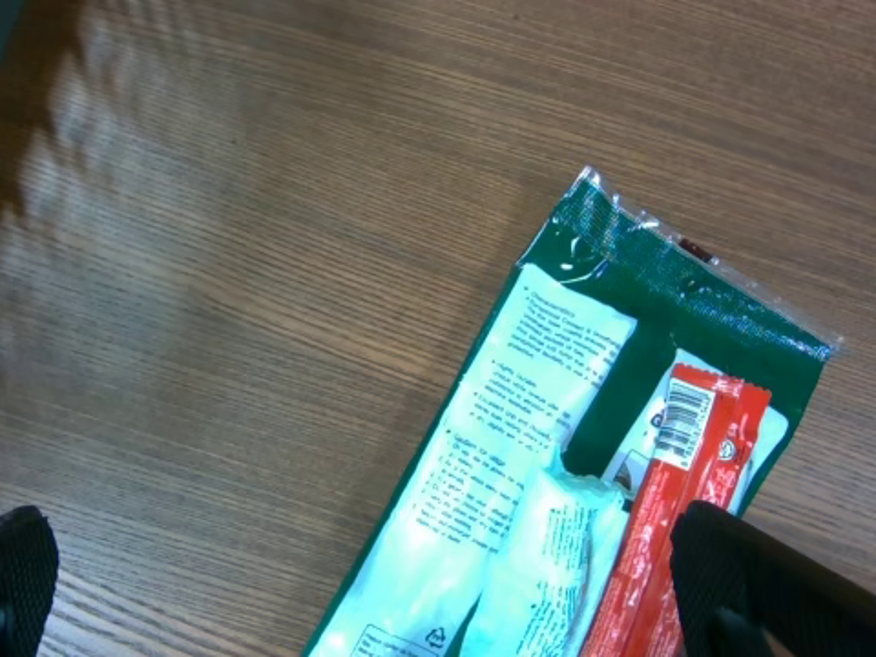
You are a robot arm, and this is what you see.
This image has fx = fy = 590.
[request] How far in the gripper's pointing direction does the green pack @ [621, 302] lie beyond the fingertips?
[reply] 15.9 centimetres
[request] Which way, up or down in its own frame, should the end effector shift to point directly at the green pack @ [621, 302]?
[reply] down
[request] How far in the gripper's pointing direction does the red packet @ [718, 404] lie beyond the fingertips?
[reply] 13.0 centimetres
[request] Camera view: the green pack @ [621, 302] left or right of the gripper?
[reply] right
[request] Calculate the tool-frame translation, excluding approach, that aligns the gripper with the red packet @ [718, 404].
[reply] right 14.4 centimetres; down 6.0 centimetres
